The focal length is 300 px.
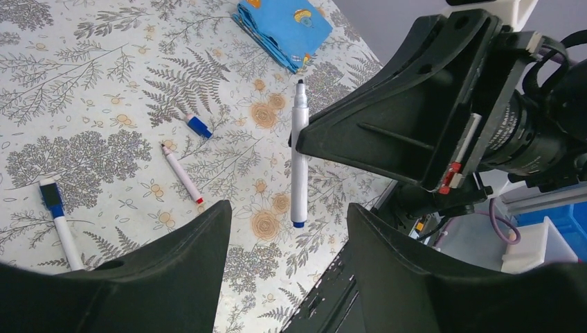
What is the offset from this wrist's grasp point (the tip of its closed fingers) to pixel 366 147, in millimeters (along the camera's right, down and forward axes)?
(43, -31, 22)

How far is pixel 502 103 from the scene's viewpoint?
163mm

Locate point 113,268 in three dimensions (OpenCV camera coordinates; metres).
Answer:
(-0.042, 0.023, 0.069)

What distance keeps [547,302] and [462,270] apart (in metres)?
0.032

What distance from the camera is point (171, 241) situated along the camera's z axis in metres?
0.093

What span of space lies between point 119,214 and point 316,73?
0.407 m

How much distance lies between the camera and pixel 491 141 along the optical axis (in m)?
0.187

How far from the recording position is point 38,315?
0.134 ft

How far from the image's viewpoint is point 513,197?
0.732 m

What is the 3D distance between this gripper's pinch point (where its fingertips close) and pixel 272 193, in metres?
0.280

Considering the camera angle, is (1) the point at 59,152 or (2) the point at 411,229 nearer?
(1) the point at 59,152

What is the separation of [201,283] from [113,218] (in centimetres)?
27.3

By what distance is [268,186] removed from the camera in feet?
1.400

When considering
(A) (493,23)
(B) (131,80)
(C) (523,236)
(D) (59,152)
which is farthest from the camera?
(C) (523,236)

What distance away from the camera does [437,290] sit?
5.7 centimetres

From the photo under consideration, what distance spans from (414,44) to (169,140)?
1.011 ft

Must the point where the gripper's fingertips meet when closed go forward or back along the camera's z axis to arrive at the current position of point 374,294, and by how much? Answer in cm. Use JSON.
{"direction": "back", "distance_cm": 4.7}

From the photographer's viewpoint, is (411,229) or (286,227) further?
(411,229)

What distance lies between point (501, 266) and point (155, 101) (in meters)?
0.744

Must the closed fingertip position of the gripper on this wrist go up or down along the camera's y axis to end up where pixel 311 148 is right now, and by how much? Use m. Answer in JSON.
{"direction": "up", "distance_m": 0.030}

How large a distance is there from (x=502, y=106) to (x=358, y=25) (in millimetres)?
645

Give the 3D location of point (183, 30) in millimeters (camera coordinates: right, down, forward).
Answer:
(-168, -211, 447)

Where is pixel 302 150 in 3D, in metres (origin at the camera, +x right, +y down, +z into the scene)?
(0.004, -0.010, 0.157)

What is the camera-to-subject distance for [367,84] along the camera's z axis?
0.182 meters

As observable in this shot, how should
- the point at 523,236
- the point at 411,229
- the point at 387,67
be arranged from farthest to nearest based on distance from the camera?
the point at 523,236, the point at 411,229, the point at 387,67

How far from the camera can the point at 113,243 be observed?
1.020 ft

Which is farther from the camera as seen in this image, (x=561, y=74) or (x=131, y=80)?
(x=131, y=80)
